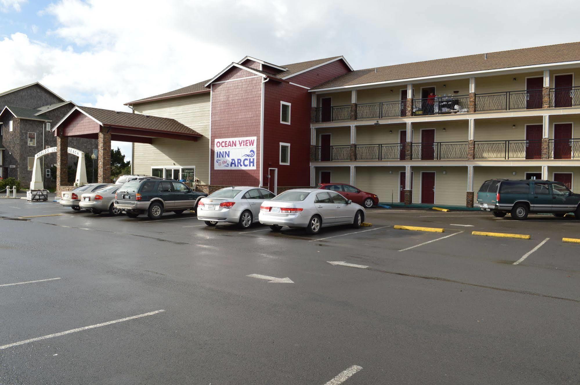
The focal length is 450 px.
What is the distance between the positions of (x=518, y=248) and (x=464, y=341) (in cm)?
801

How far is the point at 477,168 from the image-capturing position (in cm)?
2866

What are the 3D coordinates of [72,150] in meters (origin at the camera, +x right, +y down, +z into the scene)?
(-14.65, -2.82, 30.41)

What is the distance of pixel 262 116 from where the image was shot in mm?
28047

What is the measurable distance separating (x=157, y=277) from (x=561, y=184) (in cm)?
1921

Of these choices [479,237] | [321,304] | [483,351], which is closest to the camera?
[483,351]

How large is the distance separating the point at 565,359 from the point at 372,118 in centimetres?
2691

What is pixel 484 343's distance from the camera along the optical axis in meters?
4.91

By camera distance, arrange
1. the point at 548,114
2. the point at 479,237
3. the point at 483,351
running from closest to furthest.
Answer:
the point at 483,351
the point at 479,237
the point at 548,114

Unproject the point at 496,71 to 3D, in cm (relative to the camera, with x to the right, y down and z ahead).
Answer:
(1193, -698, 2612)

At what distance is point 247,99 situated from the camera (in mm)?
28766

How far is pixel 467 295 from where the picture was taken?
7.01 m

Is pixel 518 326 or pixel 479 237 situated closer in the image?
pixel 518 326

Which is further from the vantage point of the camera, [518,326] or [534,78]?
[534,78]

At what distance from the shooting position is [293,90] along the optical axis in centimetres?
3059

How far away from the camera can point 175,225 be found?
1625 centimetres

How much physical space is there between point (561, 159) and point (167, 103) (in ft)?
88.7

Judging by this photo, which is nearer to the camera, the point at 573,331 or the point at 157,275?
the point at 573,331

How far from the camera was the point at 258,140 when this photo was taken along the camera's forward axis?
28.3 meters

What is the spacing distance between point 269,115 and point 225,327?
79.2 feet

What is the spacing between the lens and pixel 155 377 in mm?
3982

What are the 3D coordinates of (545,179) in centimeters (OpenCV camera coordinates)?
(1413, -75, 2500)

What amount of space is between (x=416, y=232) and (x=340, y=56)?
22.2 meters
